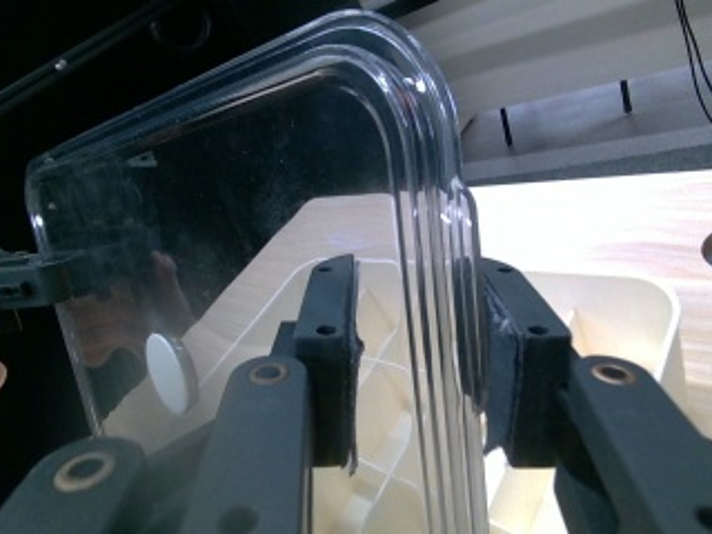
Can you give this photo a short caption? A robot gripper holds a clear plastic lid over a cream container with compartments.
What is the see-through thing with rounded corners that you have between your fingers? A clear plastic lid
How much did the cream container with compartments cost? Can't tell its price from the photo
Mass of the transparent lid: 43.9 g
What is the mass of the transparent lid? 43.9 g
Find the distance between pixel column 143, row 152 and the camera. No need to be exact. 0.21 meters.
